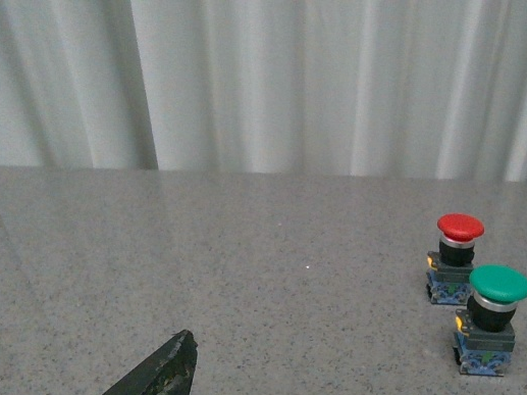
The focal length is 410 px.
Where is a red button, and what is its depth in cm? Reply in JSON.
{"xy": [458, 227], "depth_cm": 33.8}
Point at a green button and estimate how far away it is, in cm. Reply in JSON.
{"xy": [498, 283], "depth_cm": 26.0}
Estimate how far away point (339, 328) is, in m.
0.338
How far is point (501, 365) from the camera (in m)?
0.288
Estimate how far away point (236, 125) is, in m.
0.667
